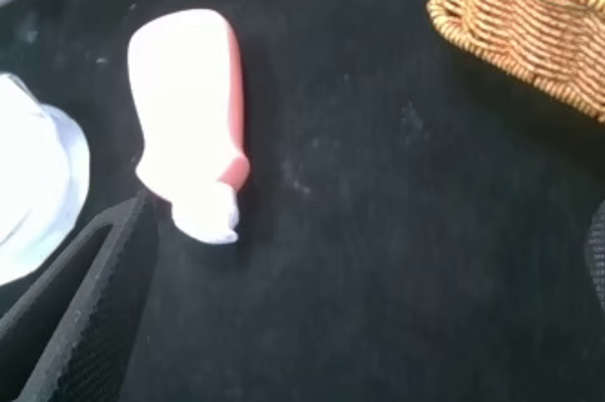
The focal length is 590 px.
| the bottle at (183, 48) camera range | 281 millimetres |
| grip width for the bottle at (183, 48) | 47 millimetres |
